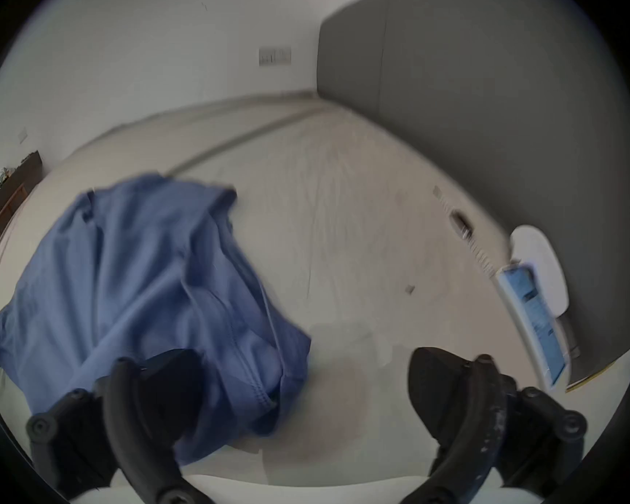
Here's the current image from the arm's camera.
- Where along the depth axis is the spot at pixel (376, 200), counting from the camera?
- 10.3 inches
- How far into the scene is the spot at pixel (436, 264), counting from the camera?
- 8.1 inches
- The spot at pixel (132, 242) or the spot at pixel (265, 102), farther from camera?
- the spot at pixel (265, 102)
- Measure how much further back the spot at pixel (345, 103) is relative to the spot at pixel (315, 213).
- 17.5 inches
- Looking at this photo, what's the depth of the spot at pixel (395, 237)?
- 8.7 inches
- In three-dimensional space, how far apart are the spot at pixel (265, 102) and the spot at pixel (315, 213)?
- 31.6 inches
